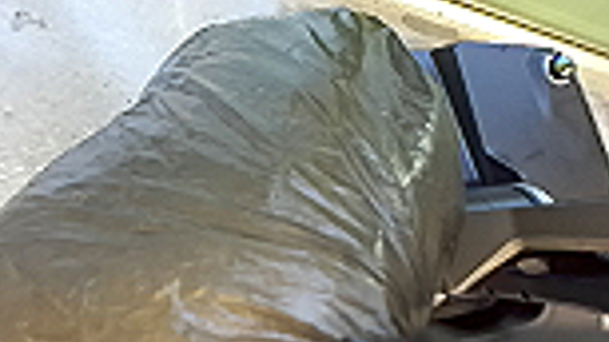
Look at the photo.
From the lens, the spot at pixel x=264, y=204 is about 13.7 cm away.
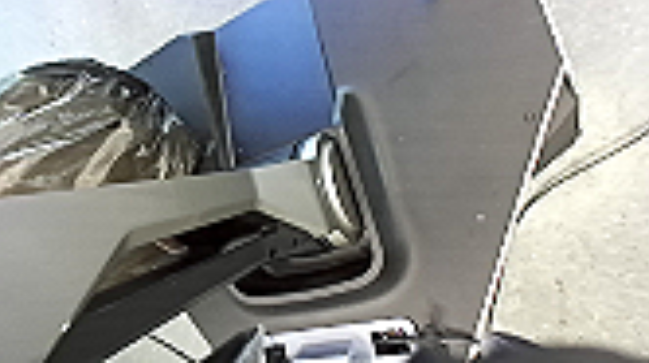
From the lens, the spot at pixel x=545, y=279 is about 64.3 cm away.
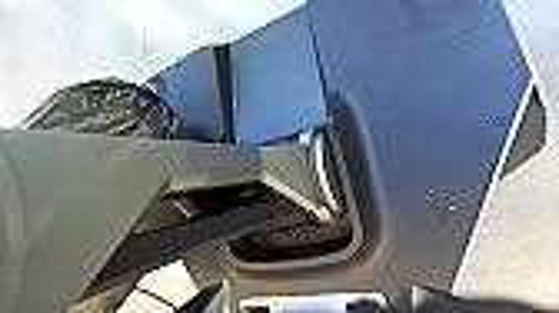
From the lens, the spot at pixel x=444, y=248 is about 35.2 cm away.
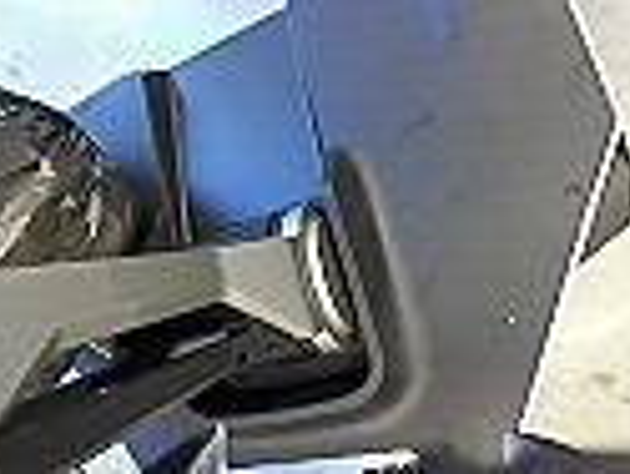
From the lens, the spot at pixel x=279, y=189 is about 45.0 cm away.
